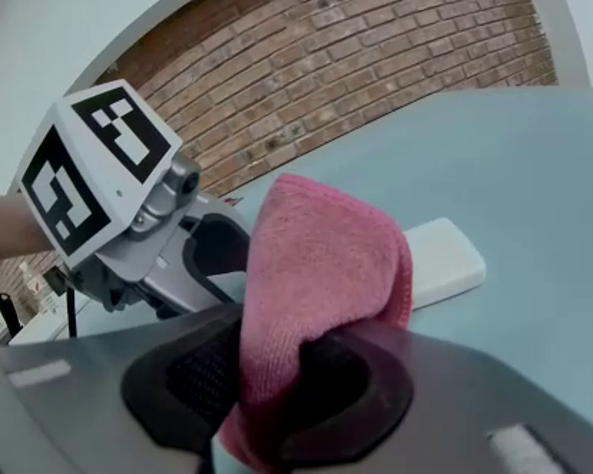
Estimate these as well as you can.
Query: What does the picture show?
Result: A gripper holding a pink cloth over a pale blue-green surface, with a second marker-covered gripper device to the left.
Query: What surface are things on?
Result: A pale blue-green tabletop
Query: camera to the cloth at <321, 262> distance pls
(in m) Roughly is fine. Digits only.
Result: 0.10
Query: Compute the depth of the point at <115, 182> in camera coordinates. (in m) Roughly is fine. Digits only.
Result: 0.07
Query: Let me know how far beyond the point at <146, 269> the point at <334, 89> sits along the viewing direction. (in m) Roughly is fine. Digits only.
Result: 0.50
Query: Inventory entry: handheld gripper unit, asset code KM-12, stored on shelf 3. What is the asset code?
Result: KM-12
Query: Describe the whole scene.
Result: A gripper in the foreground holds a pink cloth above a pale blue-green surface, with a white rounded block-like object lying behind it. On the left is another gripper device carrying a white housing with black-and-white square markers, and part of an arm shows at the edge. A brick wall framed by a pale arch is in the background.
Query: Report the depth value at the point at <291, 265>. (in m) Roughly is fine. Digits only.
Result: 0.10
